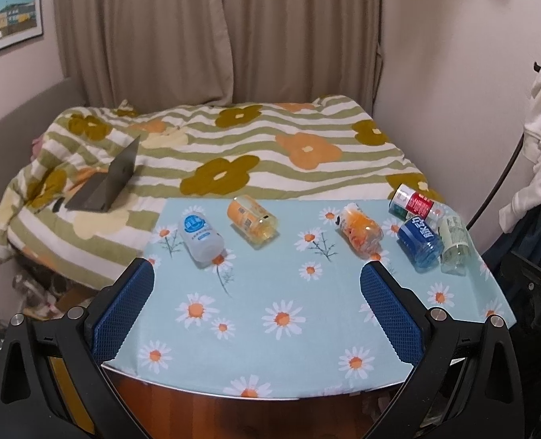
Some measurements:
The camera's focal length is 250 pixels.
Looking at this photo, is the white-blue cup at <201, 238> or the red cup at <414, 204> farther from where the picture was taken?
the red cup

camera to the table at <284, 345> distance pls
32.2 centimetres

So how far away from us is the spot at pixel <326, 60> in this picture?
135.7 centimetres

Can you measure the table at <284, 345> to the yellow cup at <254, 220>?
21.4 centimetres

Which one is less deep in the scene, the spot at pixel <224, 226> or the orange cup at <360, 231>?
the orange cup at <360, 231>

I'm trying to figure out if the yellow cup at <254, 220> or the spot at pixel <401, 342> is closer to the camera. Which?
the spot at pixel <401, 342>

